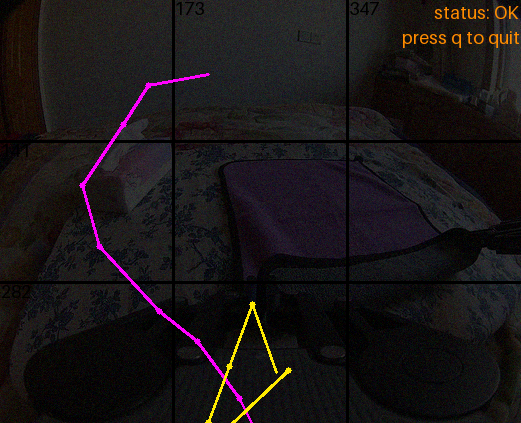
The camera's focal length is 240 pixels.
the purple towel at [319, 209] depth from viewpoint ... 27.6 cm.
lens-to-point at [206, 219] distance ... 25.5 cm.
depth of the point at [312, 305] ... 9.0 cm.
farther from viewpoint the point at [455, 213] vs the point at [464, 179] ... The point at [464, 179].
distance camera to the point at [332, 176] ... 35.1 cm.
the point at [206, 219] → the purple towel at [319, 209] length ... 12.8 cm.
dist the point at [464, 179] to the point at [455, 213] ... 88.8 cm.
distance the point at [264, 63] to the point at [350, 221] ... 134.2 cm.
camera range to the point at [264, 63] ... 120.0 cm.
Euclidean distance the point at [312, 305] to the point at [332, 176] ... 29.4 cm.
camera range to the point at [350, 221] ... 25.9 cm.
